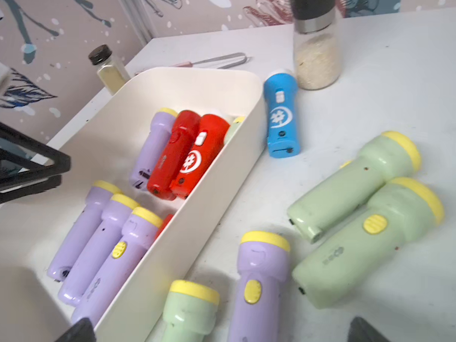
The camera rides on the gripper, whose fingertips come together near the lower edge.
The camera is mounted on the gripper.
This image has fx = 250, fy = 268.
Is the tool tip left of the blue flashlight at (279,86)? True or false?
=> True.
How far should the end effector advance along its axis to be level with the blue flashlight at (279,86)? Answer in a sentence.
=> Measured along the approach axis, the fingertips are short of the blue flashlight at (279,86) by 0.293 m.
